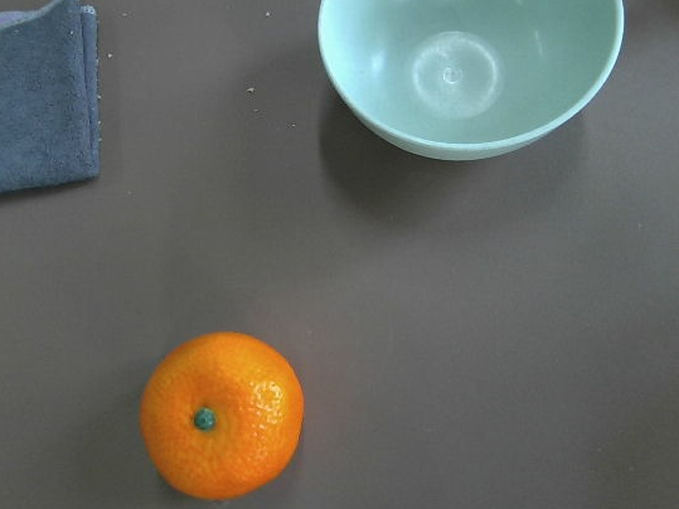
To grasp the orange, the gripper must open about 2.8 inches.
